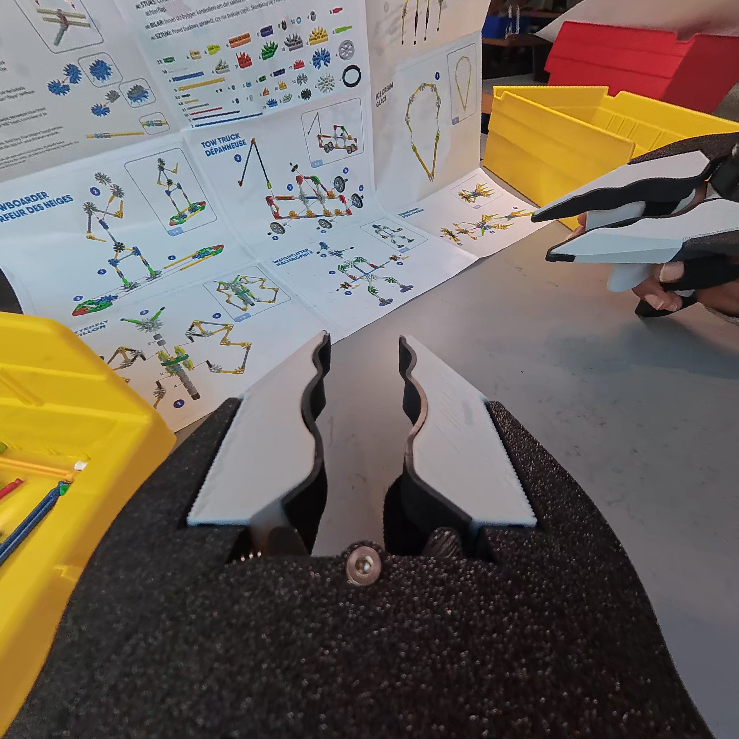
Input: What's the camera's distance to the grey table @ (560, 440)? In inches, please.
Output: 8.2 inches.
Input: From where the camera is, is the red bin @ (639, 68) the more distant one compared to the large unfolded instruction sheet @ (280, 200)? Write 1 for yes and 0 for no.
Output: 1
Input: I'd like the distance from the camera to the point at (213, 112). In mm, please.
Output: 274 millimeters.
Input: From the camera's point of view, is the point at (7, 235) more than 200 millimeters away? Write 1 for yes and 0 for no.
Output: 1
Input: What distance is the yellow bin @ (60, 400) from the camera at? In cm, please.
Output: 14.4 centimeters.
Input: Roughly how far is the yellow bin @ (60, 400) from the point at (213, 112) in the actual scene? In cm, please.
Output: 27.4 centimeters.
